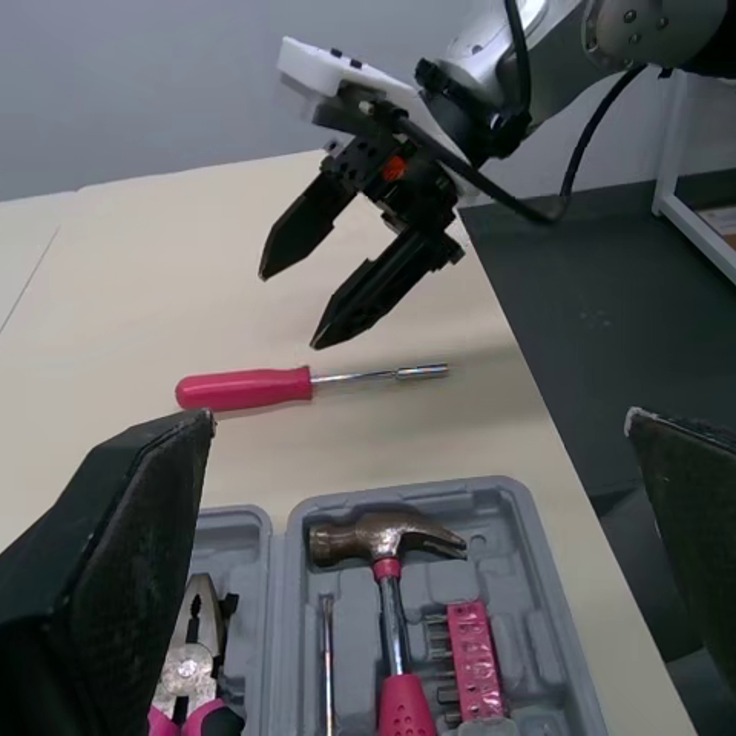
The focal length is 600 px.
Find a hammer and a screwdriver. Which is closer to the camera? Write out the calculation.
Hammer: at (376, 537), depth ≈ 27.9 cm
Screwdriver: at (264, 387), depth ≈ 37.3 cm
Compare the depths: 27.9 < 37.3
Closer: hammer
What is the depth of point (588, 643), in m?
0.254
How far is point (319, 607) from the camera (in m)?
0.263
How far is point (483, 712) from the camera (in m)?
0.221
